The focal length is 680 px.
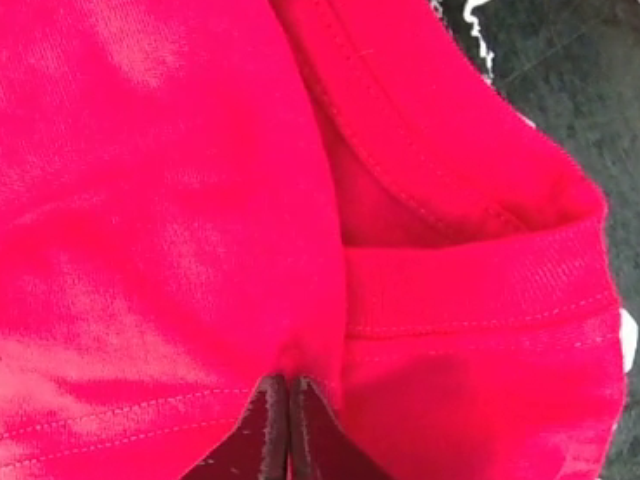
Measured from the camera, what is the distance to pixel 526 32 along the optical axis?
0.451 feet

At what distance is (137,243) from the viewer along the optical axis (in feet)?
0.45

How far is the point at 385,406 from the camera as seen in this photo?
143 mm

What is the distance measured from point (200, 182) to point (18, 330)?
50 mm

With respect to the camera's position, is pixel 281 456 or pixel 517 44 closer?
pixel 281 456

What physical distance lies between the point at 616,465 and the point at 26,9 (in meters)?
0.15

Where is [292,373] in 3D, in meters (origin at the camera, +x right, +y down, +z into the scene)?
(-0.006, 0.028, 0.140)

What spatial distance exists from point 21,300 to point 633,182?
0.13 meters

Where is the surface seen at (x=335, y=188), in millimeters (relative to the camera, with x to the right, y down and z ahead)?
(3, -10, 141)

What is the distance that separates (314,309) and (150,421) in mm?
45

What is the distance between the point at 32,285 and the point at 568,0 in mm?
120

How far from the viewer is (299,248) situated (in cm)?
13.6

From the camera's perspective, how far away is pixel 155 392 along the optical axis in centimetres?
14.3

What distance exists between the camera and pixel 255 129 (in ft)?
0.44

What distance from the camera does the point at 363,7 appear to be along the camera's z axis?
0.14 meters

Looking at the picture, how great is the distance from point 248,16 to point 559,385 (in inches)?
3.80

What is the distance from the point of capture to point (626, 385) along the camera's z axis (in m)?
0.15

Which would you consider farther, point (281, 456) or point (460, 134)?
point (460, 134)

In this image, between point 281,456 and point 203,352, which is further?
point 203,352

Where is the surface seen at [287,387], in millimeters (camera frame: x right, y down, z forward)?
(-7, 30, 137)

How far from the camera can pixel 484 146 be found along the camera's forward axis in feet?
0.45
